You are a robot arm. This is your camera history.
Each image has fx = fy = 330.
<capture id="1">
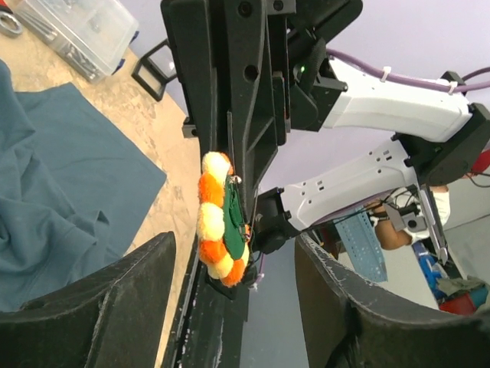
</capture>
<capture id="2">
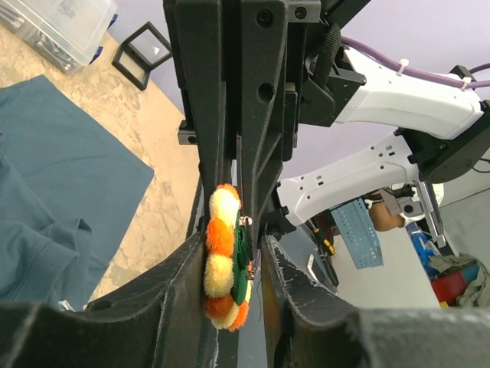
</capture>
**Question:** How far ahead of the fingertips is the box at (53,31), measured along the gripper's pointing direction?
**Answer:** 35 cm

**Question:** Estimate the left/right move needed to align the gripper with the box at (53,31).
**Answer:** 25 cm to the left

